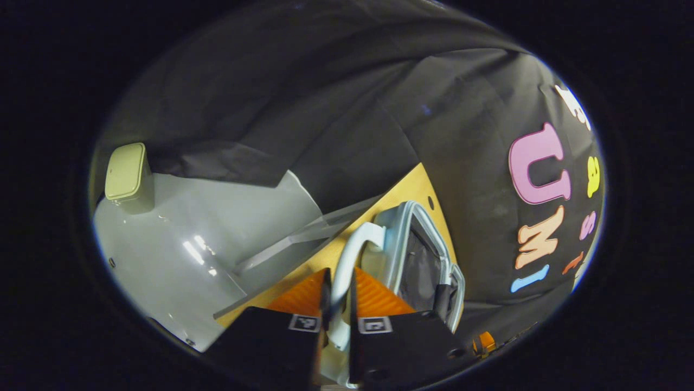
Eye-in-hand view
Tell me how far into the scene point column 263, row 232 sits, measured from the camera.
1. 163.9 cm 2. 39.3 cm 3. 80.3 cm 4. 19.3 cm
3
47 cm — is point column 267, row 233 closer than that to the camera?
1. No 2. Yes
1
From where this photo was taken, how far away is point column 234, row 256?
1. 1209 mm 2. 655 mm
2
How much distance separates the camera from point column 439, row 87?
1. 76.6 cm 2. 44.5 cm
2
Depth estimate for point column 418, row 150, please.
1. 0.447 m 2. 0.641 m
2
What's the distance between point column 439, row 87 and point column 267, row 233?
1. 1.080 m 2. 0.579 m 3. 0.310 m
1
